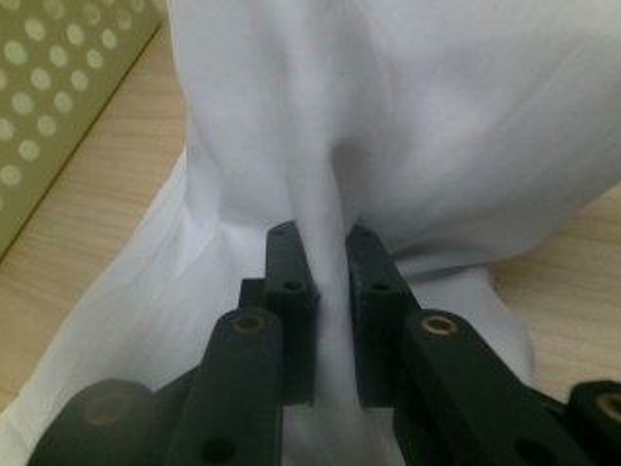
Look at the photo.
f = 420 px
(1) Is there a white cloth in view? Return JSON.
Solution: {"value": true}
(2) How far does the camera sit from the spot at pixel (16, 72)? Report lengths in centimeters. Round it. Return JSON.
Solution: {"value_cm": 18}
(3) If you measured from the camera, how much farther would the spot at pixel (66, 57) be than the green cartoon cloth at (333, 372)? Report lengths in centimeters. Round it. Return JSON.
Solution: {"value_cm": null}
